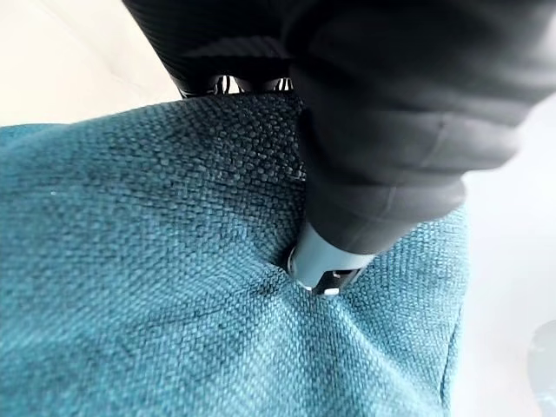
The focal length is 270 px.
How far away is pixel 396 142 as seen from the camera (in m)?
0.05

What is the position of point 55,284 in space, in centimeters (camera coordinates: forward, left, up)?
(8.4, 7.1, -1.9)

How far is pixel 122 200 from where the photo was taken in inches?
3.47

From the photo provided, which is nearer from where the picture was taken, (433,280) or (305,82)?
(305,82)

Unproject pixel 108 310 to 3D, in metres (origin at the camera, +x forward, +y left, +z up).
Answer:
(0.090, 0.058, -0.028)

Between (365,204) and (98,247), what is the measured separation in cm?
8.2

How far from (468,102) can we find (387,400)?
9.9 centimetres

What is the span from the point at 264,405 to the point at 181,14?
0.12 metres

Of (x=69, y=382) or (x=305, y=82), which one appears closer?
(x=305, y=82)

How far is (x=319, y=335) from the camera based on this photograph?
0.10 meters

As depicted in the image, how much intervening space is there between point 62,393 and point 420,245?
0.433 feet

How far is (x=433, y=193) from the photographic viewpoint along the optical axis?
0.07 metres

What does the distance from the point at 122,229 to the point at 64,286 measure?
0.94 inches

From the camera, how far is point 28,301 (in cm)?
8.3

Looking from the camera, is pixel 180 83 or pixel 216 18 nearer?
pixel 216 18

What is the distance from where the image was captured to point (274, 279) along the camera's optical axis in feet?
0.33

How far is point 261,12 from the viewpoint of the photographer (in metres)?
0.06

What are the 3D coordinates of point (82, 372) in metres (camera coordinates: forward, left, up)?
(0.090, 0.067, -0.049)

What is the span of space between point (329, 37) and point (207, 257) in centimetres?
7.1

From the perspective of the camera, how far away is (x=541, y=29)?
39 mm

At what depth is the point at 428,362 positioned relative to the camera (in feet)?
0.35
